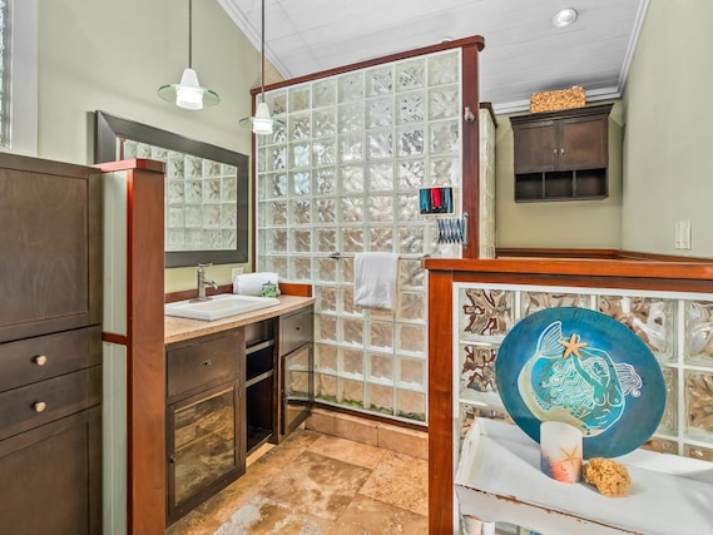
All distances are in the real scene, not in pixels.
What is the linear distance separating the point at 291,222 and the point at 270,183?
34 cm

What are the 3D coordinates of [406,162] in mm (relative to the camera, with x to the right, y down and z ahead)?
(294, -625, 2232)

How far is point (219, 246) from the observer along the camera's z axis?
7.89 ft

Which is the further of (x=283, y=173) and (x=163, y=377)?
(x=283, y=173)

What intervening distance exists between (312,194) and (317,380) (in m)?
1.26

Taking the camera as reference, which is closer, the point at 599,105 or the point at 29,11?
the point at 29,11

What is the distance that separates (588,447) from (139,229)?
1476mm

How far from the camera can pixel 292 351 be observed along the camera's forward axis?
7.58ft

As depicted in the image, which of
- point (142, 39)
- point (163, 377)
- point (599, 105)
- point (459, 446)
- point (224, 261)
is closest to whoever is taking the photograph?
point (459, 446)

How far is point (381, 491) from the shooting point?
6.22ft

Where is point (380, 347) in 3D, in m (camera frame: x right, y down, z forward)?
(0.15, 0.50, 2.35)

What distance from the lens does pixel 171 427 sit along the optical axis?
1513 millimetres

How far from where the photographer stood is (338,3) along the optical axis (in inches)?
92.0

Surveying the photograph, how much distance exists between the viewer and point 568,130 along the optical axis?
3.17m

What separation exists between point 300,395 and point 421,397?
775 millimetres

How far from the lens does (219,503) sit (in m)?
1.75

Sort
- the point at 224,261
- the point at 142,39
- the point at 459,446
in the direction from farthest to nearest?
the point at 224,261
the point at 142,39
the point at 459,446

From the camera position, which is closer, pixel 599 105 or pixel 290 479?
pixel 290 479

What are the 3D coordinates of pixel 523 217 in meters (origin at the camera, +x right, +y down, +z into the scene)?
(1.53, -0.46, 3.52)

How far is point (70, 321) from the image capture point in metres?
1.24

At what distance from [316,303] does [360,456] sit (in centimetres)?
97

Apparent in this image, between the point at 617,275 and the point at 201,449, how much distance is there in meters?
1.74

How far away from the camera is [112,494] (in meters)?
1.33
